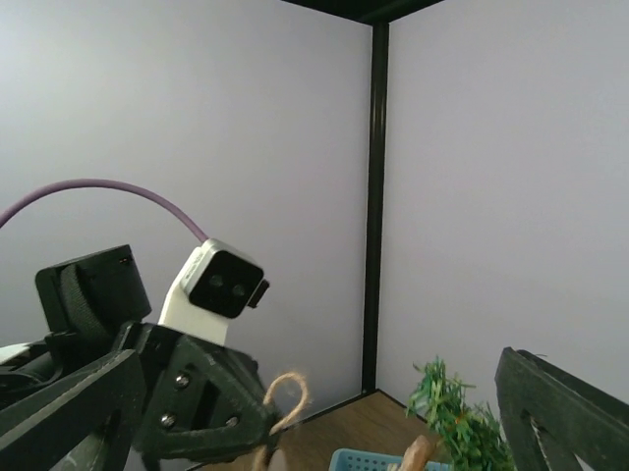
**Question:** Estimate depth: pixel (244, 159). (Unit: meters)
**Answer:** 0.784

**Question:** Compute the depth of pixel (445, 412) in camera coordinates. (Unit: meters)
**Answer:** 0.210

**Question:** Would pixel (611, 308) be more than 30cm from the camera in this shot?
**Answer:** yes

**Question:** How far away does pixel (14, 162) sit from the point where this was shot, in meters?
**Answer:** 0.574

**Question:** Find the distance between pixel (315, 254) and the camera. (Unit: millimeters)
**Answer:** 927

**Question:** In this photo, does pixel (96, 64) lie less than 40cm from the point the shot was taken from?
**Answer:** no

